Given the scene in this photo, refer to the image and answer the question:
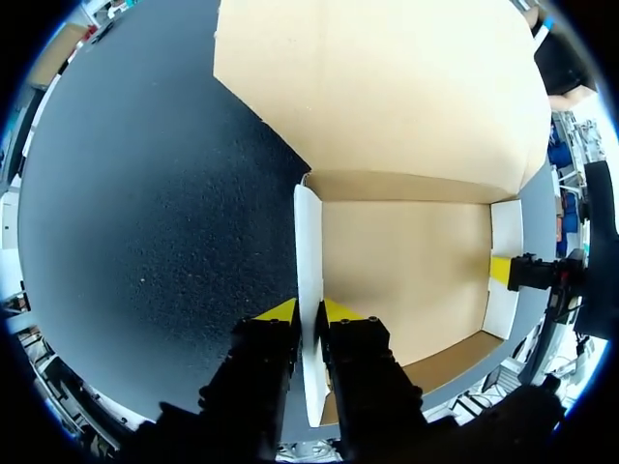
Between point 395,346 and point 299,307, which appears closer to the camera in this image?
point 299,307

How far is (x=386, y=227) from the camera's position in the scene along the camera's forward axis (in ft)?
0.40

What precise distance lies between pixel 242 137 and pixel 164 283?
106mm

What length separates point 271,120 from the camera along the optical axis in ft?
0.38

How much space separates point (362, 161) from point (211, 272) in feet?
0.38

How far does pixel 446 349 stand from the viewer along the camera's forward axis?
0.420 ft

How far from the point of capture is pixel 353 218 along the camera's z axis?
0.12 metres

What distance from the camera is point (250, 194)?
113 millimetres

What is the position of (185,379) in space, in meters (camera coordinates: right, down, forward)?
(-0.097, 0.117, 0.101)

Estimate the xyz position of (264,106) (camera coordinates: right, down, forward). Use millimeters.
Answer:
(-31, -79, 115)

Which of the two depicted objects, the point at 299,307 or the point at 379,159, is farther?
the point at 379,159

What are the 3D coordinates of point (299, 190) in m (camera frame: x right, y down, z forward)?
(-0.006, -0.018, 0.101)

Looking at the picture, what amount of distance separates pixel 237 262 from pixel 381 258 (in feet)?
0.28

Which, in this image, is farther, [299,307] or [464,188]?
[464,188]

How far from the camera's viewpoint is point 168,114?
0.342ft

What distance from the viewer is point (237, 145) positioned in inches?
4.42

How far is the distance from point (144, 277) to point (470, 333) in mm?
278

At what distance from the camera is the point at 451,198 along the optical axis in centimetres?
13.0

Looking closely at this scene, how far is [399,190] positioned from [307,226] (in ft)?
0.22

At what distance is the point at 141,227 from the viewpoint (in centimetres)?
10.1
